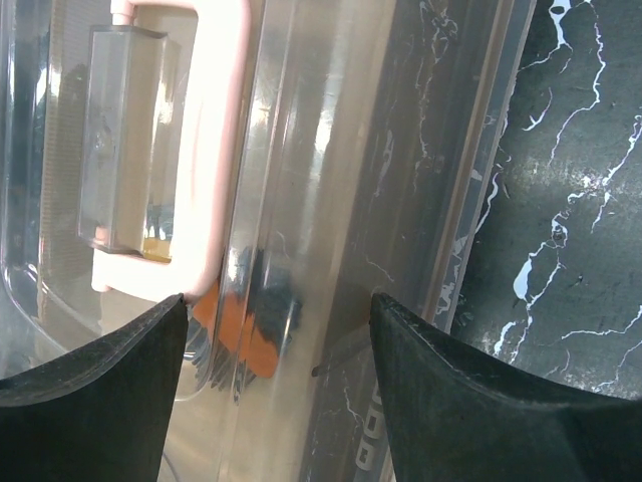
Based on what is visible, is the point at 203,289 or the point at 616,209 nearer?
the point at 203,289

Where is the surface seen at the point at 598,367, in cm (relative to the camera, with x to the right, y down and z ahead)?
(16.9, 7.7, 28.0)

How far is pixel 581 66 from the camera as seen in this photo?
10.67 inches

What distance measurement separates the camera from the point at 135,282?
152mm

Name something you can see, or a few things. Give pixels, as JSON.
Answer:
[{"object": "lid", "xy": [328, 201]}]

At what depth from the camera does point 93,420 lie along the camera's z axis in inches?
2.84

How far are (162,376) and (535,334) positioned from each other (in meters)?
0.257

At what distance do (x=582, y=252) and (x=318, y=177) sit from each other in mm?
223

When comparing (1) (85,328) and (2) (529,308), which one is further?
(2) (529,308)

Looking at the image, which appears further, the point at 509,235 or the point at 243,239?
the point at 509,235

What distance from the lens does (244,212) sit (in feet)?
0.432

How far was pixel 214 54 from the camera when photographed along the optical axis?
13.1cm

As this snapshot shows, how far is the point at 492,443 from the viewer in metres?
0.064

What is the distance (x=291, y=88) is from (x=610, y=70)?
233 mm

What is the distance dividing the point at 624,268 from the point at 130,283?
0.898 feet

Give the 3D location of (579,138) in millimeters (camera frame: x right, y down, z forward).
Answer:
(154, -62, 274)

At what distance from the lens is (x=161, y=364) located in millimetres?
111

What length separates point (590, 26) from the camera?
268 mm
